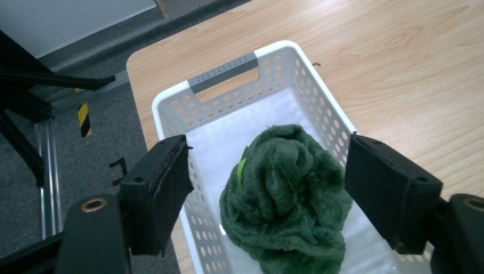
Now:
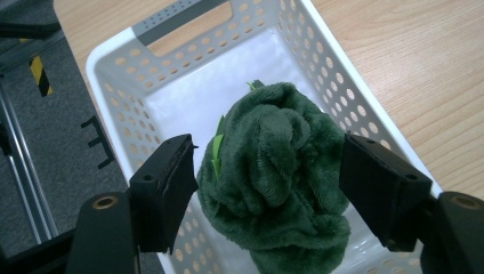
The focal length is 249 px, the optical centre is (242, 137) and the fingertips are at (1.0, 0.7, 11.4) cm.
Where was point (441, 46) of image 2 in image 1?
[422, 108]
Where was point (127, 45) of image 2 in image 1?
[183, 91]
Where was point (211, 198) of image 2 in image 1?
[233, 206]
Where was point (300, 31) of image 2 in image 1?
[309, 90]
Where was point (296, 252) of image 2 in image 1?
[299, 261]
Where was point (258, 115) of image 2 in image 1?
[274, 142]
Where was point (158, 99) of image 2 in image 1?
[195, 135]
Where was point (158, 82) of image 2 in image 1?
[197, 122]
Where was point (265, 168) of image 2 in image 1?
[277, 176]
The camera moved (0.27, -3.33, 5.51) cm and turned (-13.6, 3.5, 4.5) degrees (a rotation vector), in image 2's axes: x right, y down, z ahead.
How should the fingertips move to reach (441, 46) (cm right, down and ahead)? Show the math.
Match in image 1: (422, 108)
Lens distortion: small
With the camera's turn undone = (422, 108) rotated by (13.6, -3.5, -4.5) degrees = (405, 34)
Disparity in x = 405 - 441 = -36 px
Pixels from centre = 405 - 242 = 163 px
Depth = (focal length · move right - pixels from centre · move ahead) / disparity = (249 · 0.27 - 163 · 5.51) / (-36) = (67.23 - 898.13) / (-36) = -830.9 / (-36) = 23.1 cm
Right of the camera ≈ 18.7 cm
Down from the camera ≈ -8.6 cm
Offset = (right, down, depth) - fingertips = (18.7, -8.6, 23.1) - (1.0, 0.7, 11.4) = (17.7, -9.3, 11.7) cm
If I closed now, would that point be between the fingertips? no
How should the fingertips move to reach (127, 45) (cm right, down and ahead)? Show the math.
Match in image 1: (183, 91)
Lens distortion: small
With the camera's turn undone = (183, 91) rotated by (13.6, -3.5, -4.5) degrees = (155, 30)
Disparity in x = 155 - 127 = 28 px
Pixels from centre = 155 - 242 = -87 px
Depth = (focal length · move right - pixels from centre · move ahead) / disparity = (249 · 0.27 - (-87) · 5.51) / 28 = (67.23 - (-479.37)) / 28 = 546.6 / 28 = 19.5 cm
Right of the camera = (x - centre x) · depth / focal length = (127 - 242) · 19.5 / 249 = -9.0 cm
Down from the camera = (y - centre y) · depth / focal length = (45 - 137) · 19.5 / 249 = -7.2 cm
Offset = (right, down, depth) - fingertips = (-9.0, -7.2, 19.5) - (1.0, 0.7, 11.4) = (-10.0, -7.9, 8.1) cm
If I closed now, would that point be between the fingertips? no
